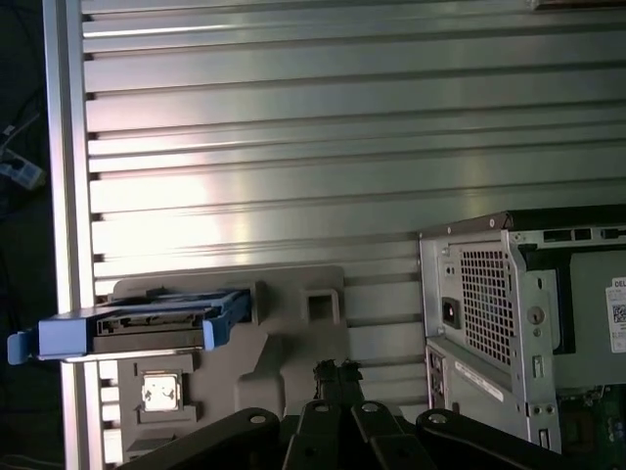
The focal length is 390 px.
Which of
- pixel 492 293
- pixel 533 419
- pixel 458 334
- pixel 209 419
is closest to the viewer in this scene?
pixel 533 419

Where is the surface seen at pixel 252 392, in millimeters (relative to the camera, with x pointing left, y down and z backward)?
(35, 89, -226)

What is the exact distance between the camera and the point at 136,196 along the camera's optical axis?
37.2cm

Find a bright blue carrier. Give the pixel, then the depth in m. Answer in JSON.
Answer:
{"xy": [68, 339], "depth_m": 0.211}

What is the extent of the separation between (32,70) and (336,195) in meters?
1.30

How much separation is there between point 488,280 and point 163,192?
0.30 meters

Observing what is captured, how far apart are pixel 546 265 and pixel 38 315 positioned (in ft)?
4.45

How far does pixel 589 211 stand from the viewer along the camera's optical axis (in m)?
0.21

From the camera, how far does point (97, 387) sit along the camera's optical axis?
1.196 ft

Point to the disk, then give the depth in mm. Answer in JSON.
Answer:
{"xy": [146, 329], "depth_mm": 216}

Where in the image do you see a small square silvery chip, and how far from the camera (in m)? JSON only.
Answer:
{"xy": [162, 393], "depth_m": 0.347}

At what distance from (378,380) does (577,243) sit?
22.4 cm

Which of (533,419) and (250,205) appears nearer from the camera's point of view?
(533,419)

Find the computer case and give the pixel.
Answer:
(509, 312)

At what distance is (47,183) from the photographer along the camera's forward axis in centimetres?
117.3

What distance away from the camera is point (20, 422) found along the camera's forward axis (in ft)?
3.78

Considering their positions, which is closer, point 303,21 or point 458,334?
point 458,334

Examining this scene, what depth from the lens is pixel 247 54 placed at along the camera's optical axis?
14.92 inches

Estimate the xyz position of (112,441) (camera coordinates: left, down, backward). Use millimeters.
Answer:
(189, 191, -363)

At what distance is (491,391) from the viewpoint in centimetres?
23.8

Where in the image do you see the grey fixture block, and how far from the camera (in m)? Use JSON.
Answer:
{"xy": [293, 323], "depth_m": 0.366}

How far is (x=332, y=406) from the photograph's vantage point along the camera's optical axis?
11.4cm
